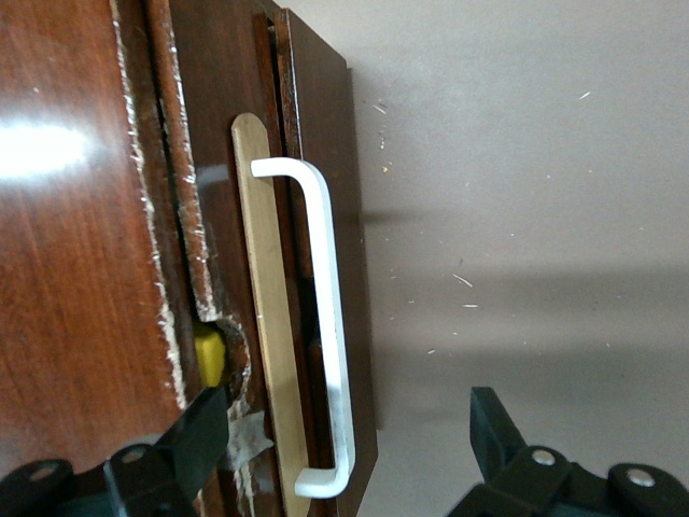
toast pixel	toast not found
the white handle at pixel (322,322) camera distance	0.193 m
spatial distance pixel (552,315) to pixel (401,208)	0.139 m
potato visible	no
